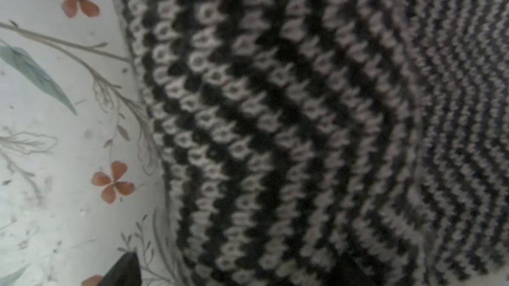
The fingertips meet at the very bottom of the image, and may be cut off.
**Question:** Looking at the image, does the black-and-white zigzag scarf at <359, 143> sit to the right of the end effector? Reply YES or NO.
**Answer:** YES

